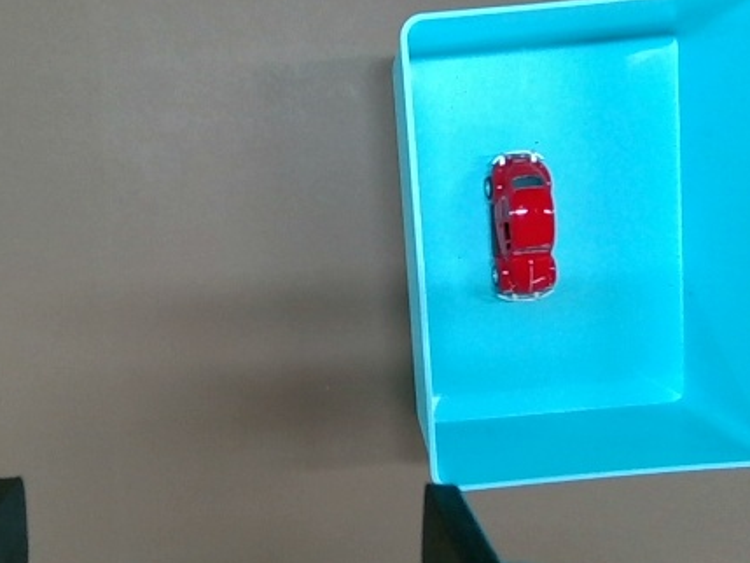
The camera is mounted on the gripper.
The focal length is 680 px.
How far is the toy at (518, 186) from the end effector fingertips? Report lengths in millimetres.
~405 millimetres.
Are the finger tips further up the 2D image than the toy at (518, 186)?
No.
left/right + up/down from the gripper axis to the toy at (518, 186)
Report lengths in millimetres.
Right 195 millimetres, then up 71 millimetres.
